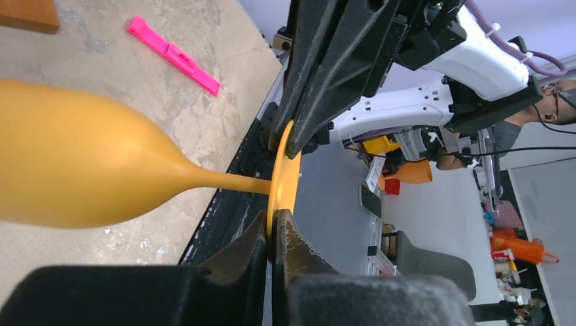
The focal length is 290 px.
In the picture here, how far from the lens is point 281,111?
137 mm

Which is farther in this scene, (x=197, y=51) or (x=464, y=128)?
(x=197, y=51)

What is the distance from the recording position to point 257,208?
517 mm

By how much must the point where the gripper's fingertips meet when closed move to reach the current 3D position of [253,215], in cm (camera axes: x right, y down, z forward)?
(-6.0, 6.1, 35.4)

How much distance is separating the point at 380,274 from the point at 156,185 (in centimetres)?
13.5

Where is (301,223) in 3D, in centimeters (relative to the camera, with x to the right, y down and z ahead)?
(2.0, 12.1, 61.1)

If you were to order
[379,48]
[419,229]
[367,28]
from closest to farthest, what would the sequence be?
[367,28], [379,48], [419,229]

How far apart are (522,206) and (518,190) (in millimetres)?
166

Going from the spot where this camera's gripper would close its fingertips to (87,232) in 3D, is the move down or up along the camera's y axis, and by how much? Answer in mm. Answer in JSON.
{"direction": "down", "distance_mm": 47}

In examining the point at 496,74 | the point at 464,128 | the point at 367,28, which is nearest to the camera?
the point at 367,28

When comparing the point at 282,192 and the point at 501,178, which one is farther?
the point at 501,178

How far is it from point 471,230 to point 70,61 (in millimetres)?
2747

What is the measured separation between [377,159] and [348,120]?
1.730ft

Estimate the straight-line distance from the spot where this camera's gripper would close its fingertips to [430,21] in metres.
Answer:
0.217

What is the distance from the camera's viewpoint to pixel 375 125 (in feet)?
1.577

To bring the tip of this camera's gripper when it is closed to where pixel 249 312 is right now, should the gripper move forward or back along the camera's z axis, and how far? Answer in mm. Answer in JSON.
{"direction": "back", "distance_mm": 85}

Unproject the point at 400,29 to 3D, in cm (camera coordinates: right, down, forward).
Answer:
(6.0, -7.5, 16.0)

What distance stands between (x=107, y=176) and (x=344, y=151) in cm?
76.2

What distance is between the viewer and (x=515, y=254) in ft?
7.284

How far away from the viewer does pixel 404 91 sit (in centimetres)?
46.8

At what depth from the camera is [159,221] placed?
1.234 feet

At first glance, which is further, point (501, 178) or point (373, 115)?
point (501, 178)

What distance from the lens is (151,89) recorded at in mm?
410

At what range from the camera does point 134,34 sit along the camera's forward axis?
0.404m

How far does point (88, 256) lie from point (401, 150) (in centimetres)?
109.3

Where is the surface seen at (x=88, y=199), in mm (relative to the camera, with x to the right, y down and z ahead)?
(-92, 15, 131)

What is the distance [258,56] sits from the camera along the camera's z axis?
25.19 inches
